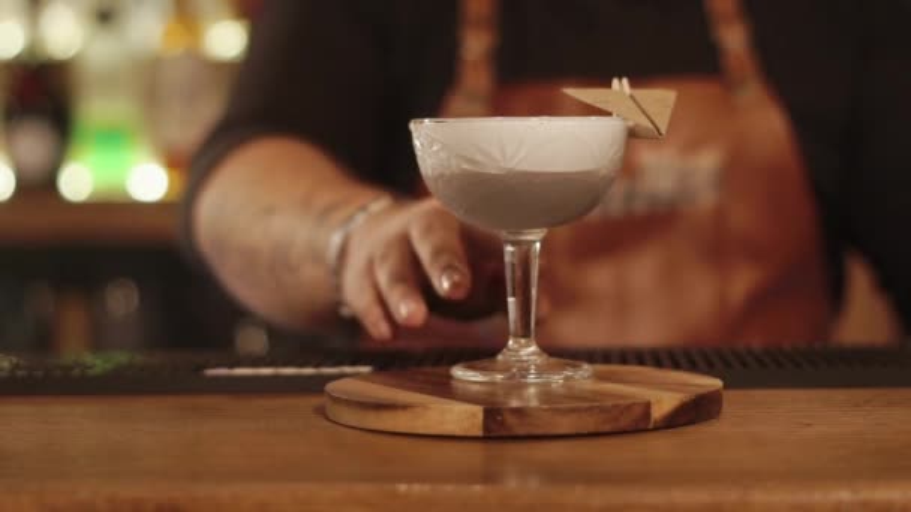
Of the two, pixel (686, 111) and the coupe glass near (519, 207), the one nearest the camera is the coupe glass near (519, 207).
The Euclidean distance from the coupe glass near (519, 207) to pixel (686, 111) measures 0.73 m.
The real-world distance between pixel (363, 14) and the silver bracelet near (342, 241) is approximately 0.50 m.
Seen from the camera, of the silver bracelet and the wooden coaster the further one is the silver bracelet.
From the viewpoint of this photo, pixel (827, 99) is 1.81 m away.
The distance from the camera to pixel (363, 14) is 1.81 m.
